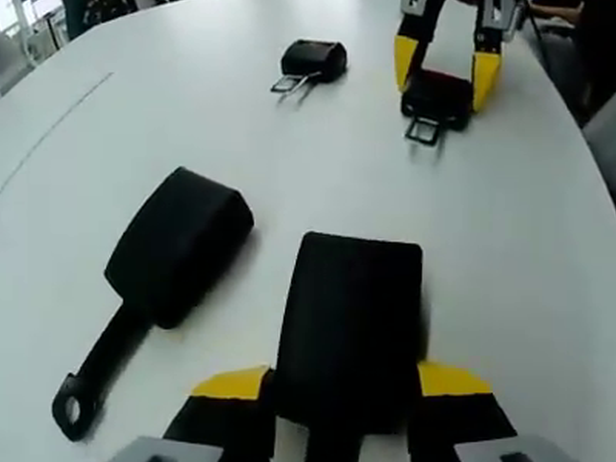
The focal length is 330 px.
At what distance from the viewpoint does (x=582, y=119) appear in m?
0.59

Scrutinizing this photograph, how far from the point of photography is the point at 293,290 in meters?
0.11

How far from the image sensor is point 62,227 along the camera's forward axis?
18.5 cm

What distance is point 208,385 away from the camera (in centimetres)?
9.0

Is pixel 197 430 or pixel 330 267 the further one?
pixel 330 267

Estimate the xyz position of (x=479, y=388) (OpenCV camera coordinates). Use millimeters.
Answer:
(50, 49, 80)

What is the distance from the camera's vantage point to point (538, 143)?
190 mm

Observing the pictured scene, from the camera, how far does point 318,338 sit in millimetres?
100

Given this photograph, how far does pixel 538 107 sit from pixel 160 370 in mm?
329

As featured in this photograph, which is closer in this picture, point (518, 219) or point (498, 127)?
point (518, 219)

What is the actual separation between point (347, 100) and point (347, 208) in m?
0.10

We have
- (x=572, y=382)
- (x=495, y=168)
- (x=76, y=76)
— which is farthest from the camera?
(x=76, y=76)

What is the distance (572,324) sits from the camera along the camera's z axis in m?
0.12

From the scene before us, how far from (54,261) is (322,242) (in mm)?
183

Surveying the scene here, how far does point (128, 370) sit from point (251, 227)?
9.8 cm

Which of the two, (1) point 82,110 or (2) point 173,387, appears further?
(1) point 82,110

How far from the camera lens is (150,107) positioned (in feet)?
0.86

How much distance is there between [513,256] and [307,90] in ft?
0.64

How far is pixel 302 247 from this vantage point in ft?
0.39

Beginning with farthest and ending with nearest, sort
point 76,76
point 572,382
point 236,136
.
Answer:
point 76,76 → point 236,136 → point 572,382

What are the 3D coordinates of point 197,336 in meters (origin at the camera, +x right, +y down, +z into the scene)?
(-0.051, 0.048, 0.138)

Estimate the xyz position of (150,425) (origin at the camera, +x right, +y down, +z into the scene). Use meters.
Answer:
(-0.071, 0.087, 0.113)

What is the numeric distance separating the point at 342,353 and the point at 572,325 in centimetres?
12.0
